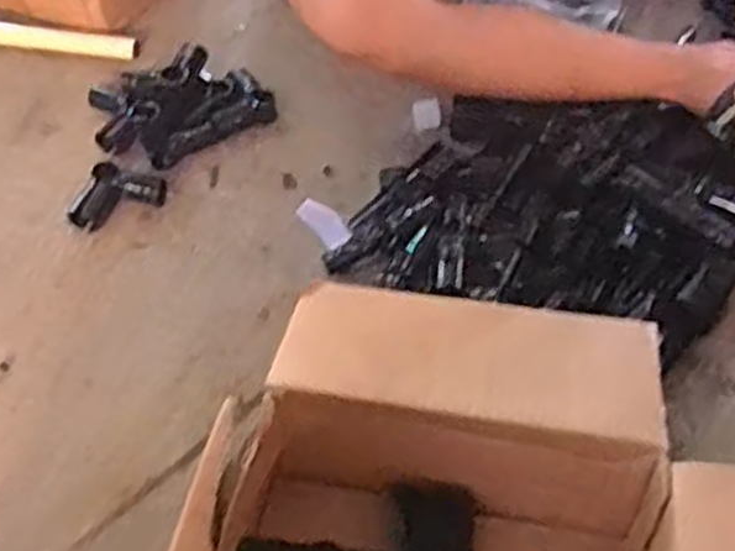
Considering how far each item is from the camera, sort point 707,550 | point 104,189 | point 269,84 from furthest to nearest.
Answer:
point 269,84
point 104,189
point 707,550

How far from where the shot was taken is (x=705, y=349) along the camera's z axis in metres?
0.905

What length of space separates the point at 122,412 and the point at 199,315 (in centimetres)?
12.4

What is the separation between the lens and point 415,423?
72.1 centimetres

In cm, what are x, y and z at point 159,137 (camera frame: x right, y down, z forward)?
(-23.8, -15.8, 105.9)

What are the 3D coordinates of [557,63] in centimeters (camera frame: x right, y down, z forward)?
(20.8, -23.1, 101.6)

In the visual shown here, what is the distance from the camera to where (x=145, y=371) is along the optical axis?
88.2 cm

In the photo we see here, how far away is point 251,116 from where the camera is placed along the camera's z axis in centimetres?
109.5

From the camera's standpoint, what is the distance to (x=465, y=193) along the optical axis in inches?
37.59

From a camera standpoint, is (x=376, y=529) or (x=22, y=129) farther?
(x=22, y=129)

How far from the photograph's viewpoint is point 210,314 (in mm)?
927

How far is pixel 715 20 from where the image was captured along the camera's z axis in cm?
121.7

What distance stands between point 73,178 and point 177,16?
0.312 metres

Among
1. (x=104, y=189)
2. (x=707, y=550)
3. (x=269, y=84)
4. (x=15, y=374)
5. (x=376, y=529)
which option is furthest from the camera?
(x=269, y=84)

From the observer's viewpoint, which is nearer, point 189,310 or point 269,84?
point 189,310

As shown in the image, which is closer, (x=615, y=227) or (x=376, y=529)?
(x=376, y=529)

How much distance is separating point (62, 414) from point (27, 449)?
4.2 centimetres

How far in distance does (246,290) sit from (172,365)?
114 mm

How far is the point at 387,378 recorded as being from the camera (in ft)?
2.417

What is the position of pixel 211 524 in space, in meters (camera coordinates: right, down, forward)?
(-0.113, 0.181, 0.680)

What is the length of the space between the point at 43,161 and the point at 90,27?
0.216 metres

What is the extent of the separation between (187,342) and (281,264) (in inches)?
5.37

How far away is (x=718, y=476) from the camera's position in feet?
2.177
